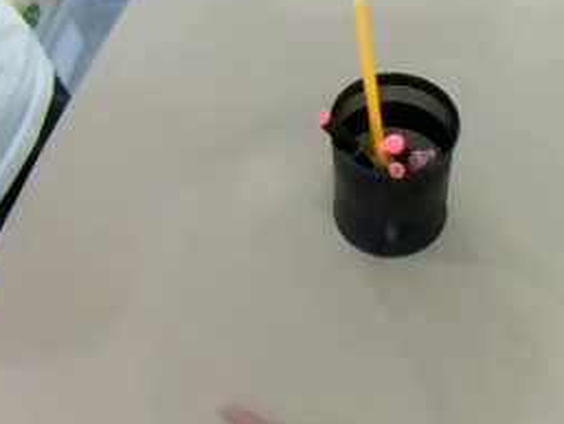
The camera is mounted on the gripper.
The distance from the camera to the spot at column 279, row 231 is 58 cm.
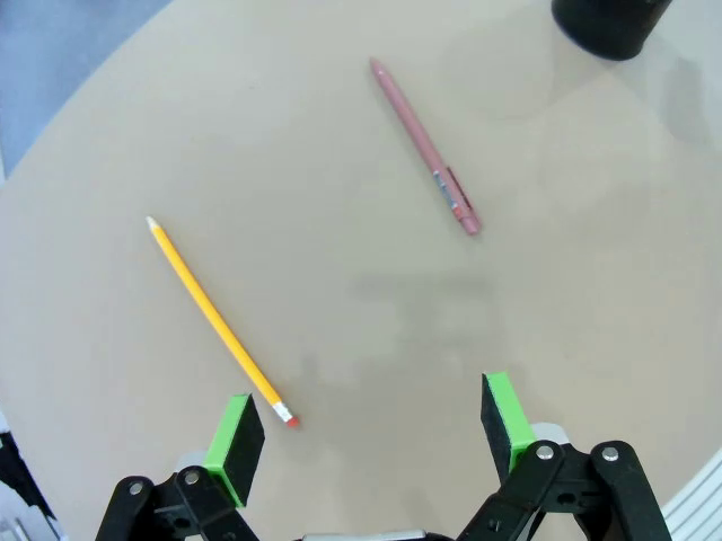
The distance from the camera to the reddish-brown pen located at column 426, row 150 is 25 cm.
